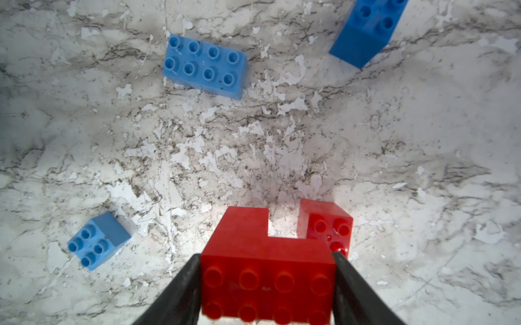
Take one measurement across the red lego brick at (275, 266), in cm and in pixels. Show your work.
True size ≈ 5.4 cm
Edge pixels: (201, 261), (335, 271)
Size in pixels = √((335 − 201)² + (271 − 261)²) = 134 px
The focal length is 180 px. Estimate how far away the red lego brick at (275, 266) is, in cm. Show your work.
Depth = focal length × true size / size in pixels = 180 × 5.4 / 134 = 7.3 cm
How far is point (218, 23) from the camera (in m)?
0.164
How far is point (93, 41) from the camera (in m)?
0.168
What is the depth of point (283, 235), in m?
0.170
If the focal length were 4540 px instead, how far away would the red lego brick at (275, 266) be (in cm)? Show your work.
Depth = focal length × true size / size in pixels = 4540 × 5.4 / 134 = 183.0 cm
